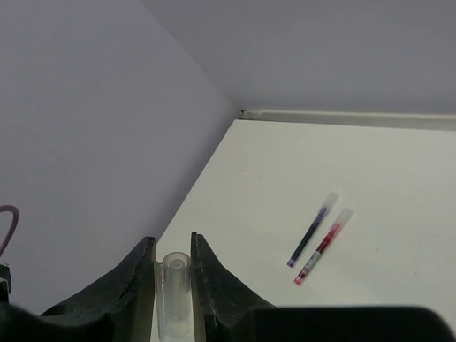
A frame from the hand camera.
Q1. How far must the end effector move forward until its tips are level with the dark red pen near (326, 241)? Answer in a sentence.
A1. For the fingertips to be even with the dark red pen near (326, 241), the arm must advance 0.207 m.

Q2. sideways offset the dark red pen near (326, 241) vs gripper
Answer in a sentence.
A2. The TCP must translate sideways to align with the dark red pen near (326, 241), by 0.220 m right.

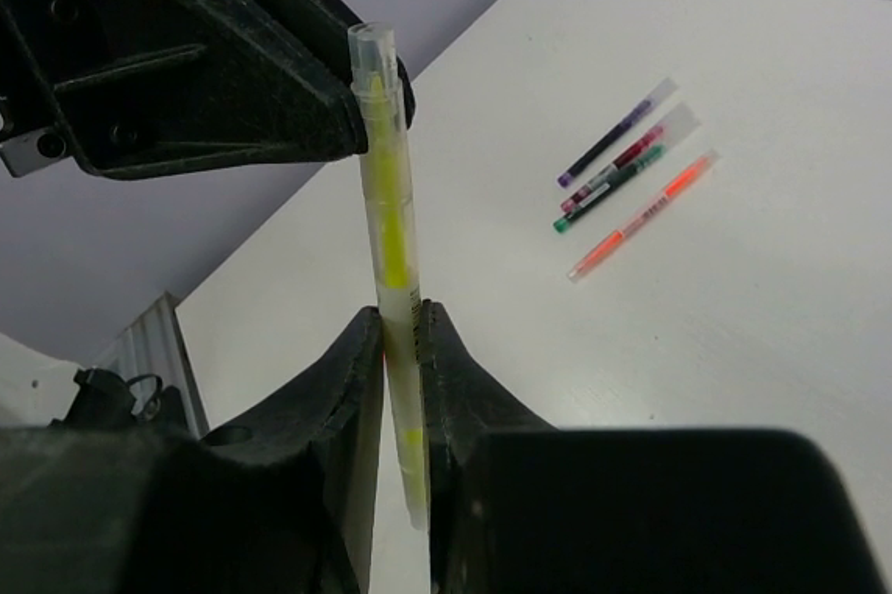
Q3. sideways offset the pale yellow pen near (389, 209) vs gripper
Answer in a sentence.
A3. The TCP must translate sideways to align with the pale yellow pen near (389, 209), by 0.002 m left.

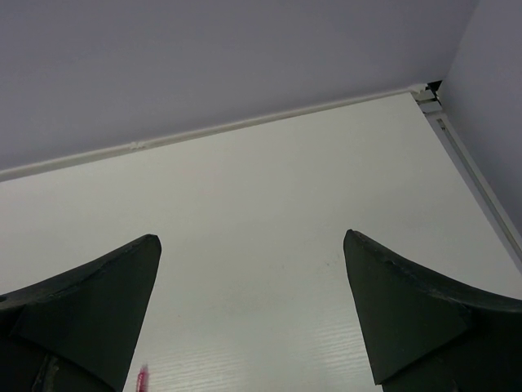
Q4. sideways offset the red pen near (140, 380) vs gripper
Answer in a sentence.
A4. The TCP must translate sideways to align with the red pen near (140, 380), by 0.136 m left.

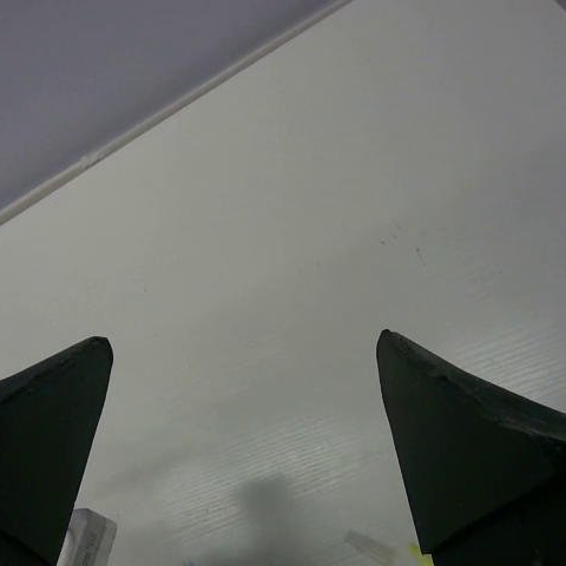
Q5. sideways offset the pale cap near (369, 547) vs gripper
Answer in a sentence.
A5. The TCP must translate sideways to align with the pale cap near (369, 547), by 0.083 m right.

